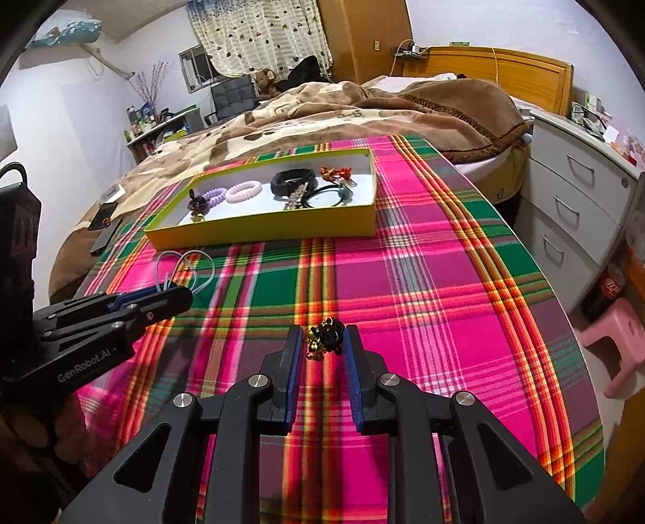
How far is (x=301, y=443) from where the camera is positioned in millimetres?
110

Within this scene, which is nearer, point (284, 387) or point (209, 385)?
point (284, 387)

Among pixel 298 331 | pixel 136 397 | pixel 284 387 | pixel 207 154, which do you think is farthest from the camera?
pixel 207 154

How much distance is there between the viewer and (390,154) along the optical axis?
1.142 ft

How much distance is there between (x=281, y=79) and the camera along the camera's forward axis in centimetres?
198.2

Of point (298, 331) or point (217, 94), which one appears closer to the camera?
point (298, 331)

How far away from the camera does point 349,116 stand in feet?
2.769

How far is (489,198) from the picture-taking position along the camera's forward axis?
62.9 cm

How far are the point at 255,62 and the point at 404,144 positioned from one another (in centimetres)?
250.7

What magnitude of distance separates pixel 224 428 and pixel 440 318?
14.2cm

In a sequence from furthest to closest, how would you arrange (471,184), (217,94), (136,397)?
1. (217,94)
2. (471,184)
3. (136,397)

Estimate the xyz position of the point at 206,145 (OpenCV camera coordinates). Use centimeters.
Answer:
(-47.7, -52.0, 86.2)

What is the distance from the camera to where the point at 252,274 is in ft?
0.694

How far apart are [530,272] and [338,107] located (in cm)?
110.0

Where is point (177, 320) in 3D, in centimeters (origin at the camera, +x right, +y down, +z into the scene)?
(-12.4, 4.3, 18.7)

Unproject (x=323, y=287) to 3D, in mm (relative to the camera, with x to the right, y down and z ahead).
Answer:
(2, 13, 186)

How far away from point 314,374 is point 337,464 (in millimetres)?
57

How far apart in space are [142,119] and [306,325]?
2960 mm

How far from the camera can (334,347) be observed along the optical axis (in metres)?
0.125

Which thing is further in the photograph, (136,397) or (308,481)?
(136,397)

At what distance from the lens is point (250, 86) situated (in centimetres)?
190.5

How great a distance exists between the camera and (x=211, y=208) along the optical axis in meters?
0.322

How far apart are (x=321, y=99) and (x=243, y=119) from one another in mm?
425
